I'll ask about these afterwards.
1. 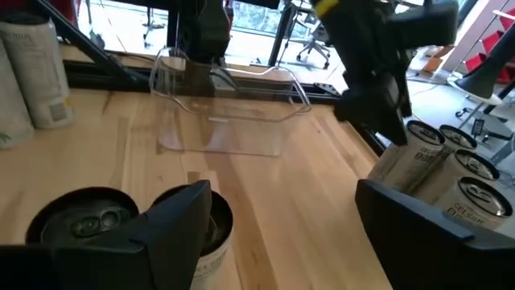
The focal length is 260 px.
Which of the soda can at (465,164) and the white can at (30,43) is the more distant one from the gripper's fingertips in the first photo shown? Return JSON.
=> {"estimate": "white can"}
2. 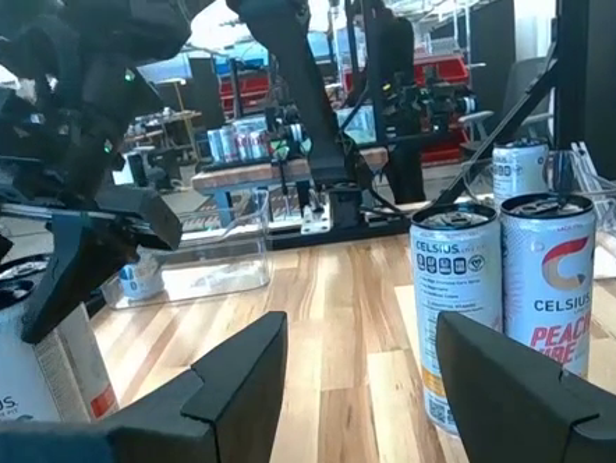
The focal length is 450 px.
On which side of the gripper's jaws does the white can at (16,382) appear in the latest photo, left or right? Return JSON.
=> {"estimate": "left"}
